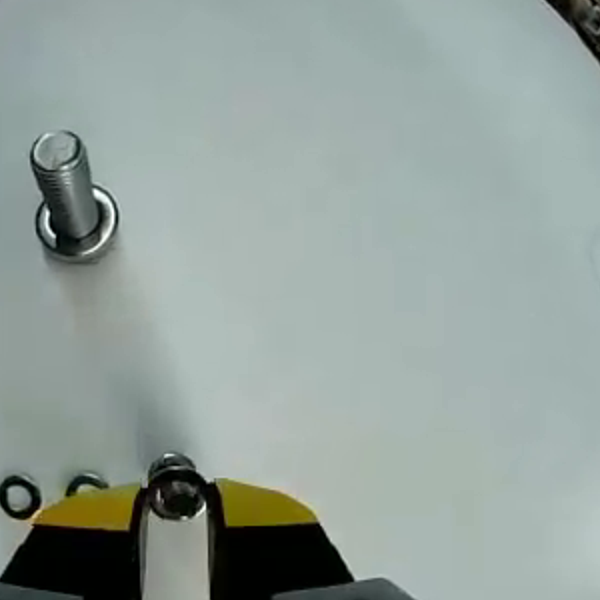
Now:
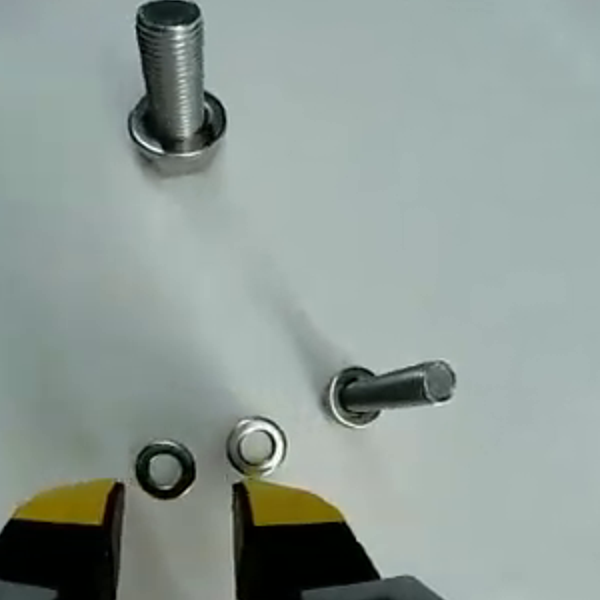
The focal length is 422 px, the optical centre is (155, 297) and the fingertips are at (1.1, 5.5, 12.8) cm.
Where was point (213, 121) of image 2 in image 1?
[105, 223]
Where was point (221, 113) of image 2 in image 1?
[114, 216]
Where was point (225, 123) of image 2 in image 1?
[120, 227]
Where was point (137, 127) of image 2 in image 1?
[43, 220]
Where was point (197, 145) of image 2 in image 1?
[88, 244]
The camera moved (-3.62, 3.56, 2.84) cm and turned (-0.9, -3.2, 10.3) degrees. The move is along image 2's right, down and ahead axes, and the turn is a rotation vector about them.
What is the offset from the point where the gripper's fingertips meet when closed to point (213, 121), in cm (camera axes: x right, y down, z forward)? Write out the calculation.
Match in image 1: (105, 223)
Lens distortion: too large to triangulate
Depth ≈ 14.6 cm
Right of the camera ≈ 2.1 cm
Down from the camera ≈ -6.6 cm
From the fingertips = (right, down, depth) − fingertips = (2.1, -6.6, 14.6) − (1.1, 5.5, 12.8) = (1.0, -12.1, 1.8) cm
Between the fingers? no
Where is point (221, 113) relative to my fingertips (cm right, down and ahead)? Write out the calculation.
Match in image 1: (114, 216)
Lens distortion: too large to triangulate
Depth ≈ 14.7 cm
Right of the camera ≈ 2.5 cm
Down from the camera ≈ -7.0 cm
From the fingertips = (right, down, depth) − fingertips = (2.5, -7.0, 14.7) − (1.1, 5.5, 12.8) = (1.4, -12.5, 1.9) cm
Between the fingers? no
